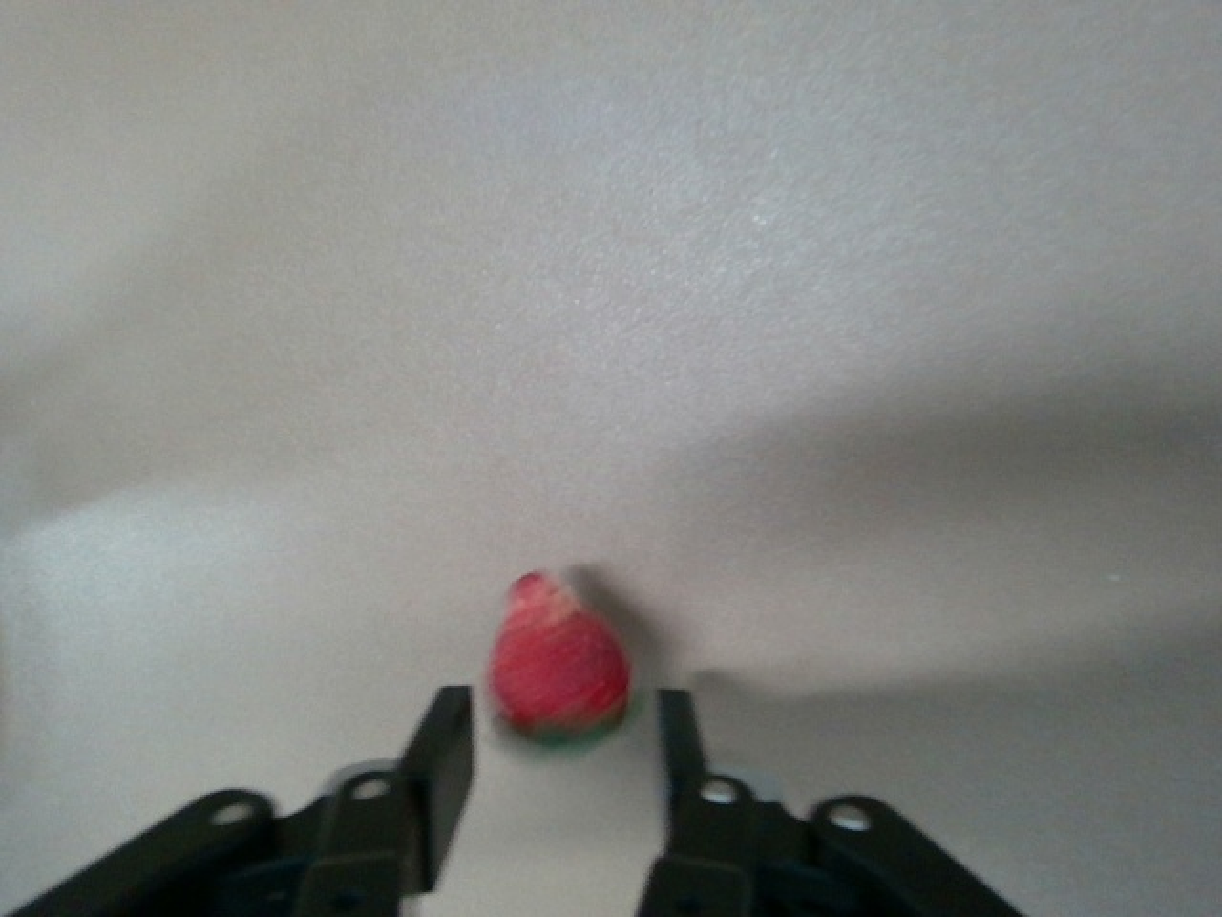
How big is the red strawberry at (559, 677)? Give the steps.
True span ≈ 2.8 cm
Edge pixels: (544, 736), (579, 605)
Span in pixels = √((579 - 544)² + (736 - 605)²) = 136 px
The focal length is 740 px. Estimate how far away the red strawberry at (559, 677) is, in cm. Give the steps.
Distance = focal length × true span / span in pixels = 740 × 2.8 / 136 = 15.2 cm
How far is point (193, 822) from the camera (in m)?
0.105
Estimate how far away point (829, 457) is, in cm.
15.3
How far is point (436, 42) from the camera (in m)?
0.168
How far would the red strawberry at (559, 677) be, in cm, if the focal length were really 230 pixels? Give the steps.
Distance = focal length × true span / span in pixels = 230 × 2.8 / 136 = 4.7 cm
